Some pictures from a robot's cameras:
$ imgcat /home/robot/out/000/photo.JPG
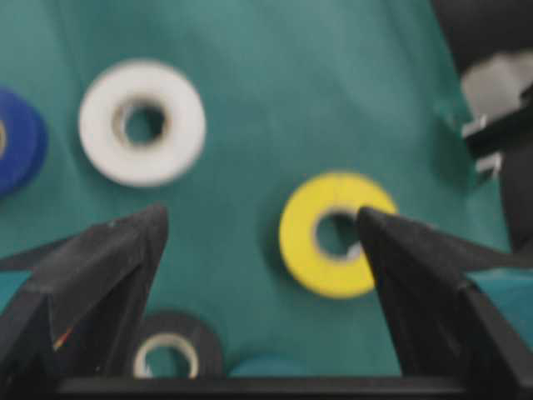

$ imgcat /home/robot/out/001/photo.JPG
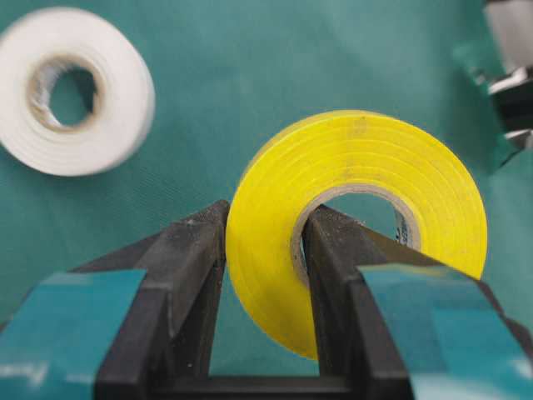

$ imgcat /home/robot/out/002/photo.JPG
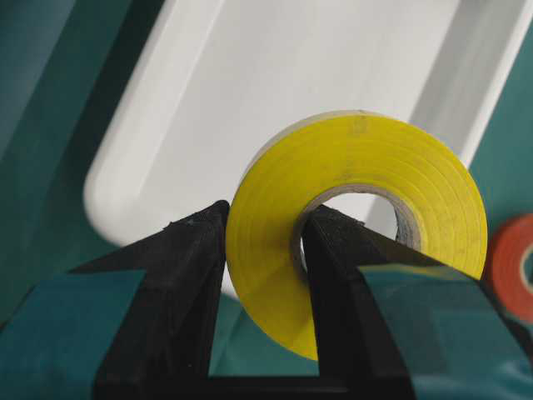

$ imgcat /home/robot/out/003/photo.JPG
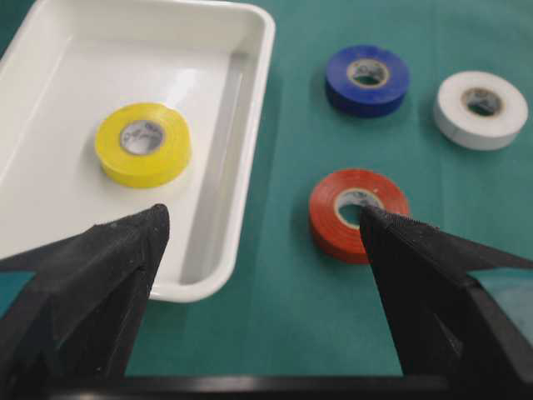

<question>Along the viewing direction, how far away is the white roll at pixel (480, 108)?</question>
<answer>470 mm</answer>
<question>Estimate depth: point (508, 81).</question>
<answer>495 mm</answer>
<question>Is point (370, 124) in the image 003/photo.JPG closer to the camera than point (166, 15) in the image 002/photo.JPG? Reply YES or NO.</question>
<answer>NO</answer>
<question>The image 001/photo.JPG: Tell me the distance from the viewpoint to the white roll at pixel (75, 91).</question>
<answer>265 mm</answer>
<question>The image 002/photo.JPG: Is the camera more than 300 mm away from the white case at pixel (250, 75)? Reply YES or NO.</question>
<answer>YES</answer>
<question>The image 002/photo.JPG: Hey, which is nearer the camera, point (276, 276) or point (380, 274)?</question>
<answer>Point (380, 274)</answer>
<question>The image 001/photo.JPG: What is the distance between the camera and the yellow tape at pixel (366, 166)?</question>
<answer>132 mm</answer>
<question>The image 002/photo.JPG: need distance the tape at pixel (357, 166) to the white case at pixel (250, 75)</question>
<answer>264 mm</answer>
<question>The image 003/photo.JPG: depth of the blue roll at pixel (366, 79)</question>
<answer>487 mm</answer>
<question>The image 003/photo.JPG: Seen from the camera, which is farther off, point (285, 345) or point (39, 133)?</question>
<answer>Point (39, 133)</answer>
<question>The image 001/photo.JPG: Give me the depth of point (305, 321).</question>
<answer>144 mm</answer>
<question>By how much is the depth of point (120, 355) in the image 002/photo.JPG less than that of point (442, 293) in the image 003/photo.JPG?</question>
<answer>32 mm</answer>
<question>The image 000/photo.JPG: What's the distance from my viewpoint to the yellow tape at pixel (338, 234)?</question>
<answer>344 mm</answer>
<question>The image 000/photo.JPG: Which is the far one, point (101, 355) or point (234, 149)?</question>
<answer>Point (234, 149)</answer>
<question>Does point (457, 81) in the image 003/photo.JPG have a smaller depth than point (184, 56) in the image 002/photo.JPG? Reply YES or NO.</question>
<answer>NO</answer>
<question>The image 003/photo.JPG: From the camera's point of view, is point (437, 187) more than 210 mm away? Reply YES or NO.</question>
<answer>YES</answer>
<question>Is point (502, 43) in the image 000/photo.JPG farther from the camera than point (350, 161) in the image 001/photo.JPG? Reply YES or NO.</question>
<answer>YES</answer>
